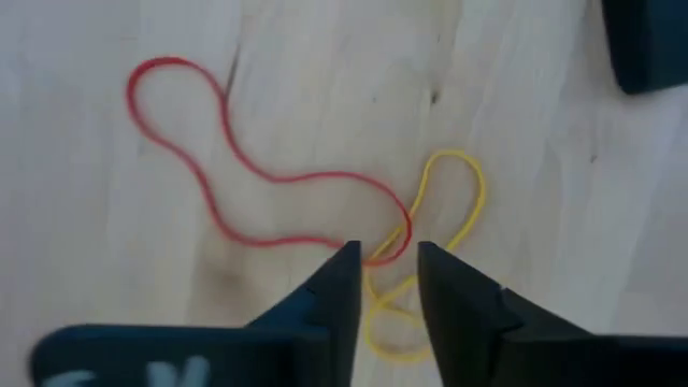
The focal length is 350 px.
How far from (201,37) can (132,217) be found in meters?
0.089

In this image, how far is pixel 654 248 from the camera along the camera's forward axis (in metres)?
0.145

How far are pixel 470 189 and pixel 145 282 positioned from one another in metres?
0.157

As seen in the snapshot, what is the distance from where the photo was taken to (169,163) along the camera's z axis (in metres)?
0.159

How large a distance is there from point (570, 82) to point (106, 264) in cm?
22.4

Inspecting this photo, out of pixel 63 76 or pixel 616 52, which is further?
pixel 63 76

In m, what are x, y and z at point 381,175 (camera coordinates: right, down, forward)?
(0.015, -0.009, 0.151)

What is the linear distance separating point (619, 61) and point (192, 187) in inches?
7.21

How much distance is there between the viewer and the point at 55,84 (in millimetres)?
159

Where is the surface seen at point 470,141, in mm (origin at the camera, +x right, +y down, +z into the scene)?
(52, -24, 147)

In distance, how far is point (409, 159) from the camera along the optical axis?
15.0cm

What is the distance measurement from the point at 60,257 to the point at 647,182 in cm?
26.9

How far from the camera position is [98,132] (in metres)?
0.160

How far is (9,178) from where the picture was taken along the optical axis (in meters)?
0.166

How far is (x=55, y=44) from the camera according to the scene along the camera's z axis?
0.157 meters

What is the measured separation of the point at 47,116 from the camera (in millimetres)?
161

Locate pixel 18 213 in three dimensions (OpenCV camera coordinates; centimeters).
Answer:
(-16.0, 0.8, 16.8)

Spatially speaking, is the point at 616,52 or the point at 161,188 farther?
the point at 161,188

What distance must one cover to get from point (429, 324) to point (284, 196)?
0.088m

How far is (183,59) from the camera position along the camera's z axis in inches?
6.02
